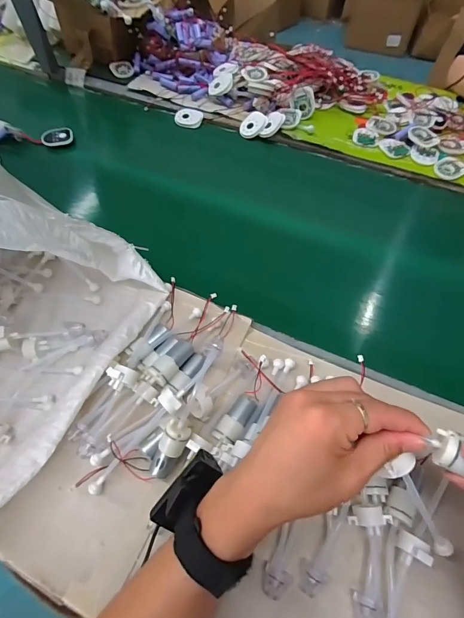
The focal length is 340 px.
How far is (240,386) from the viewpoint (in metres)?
0.421

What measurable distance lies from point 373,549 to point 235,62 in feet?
3.015

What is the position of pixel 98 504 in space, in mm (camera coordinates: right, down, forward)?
(-140, 206, 360)

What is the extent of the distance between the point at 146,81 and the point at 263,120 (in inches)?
12.73

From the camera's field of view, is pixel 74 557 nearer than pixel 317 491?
No

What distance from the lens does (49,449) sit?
0.353m

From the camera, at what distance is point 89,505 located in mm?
360

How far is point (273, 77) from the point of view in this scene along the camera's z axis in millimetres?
744

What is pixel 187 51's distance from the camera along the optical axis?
2.563 ft

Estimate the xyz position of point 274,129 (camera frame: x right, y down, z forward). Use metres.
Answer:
(0.085, -0.362, 0.692)

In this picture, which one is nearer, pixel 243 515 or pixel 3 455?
pixel 243 515

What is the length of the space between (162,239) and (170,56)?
20.59 inches

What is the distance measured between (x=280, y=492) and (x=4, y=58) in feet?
3.884

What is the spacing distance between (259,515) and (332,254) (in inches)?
22.12

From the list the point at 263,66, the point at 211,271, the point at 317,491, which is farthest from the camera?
the point at 263,66

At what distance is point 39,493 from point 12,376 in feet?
0.498

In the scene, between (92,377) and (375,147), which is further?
(375,147)

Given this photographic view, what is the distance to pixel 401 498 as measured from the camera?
1.113ft

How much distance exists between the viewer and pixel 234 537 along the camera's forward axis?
238 mm

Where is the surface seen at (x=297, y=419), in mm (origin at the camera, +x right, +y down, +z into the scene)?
(45, 76, 234)

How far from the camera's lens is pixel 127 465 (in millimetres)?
368

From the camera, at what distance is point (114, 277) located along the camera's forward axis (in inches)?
18.44

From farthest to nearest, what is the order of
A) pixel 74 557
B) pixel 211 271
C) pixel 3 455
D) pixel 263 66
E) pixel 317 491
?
pixel 263 66 → pixel 211 271 → pixel 3 455 → pixel 74 557 → pixel 317 491
